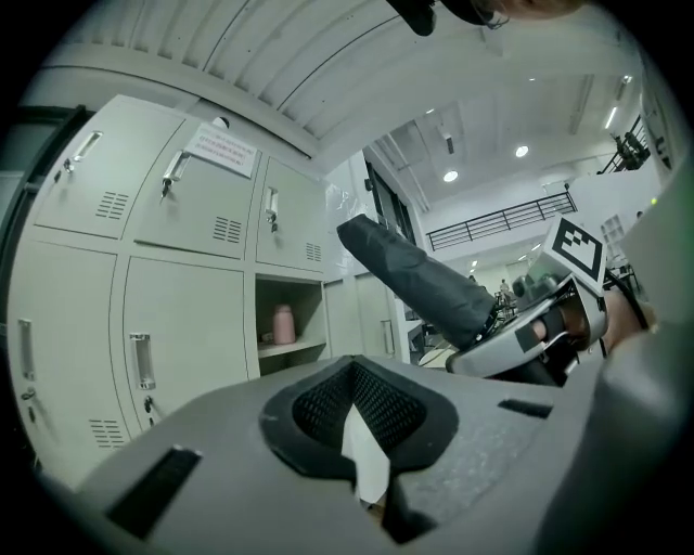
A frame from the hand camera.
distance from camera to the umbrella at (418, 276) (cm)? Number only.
16.9
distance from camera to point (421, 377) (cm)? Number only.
6.8
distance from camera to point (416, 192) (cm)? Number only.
531.0
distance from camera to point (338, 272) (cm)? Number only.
76.1
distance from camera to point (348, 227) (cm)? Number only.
23.7
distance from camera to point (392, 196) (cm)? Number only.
486.0
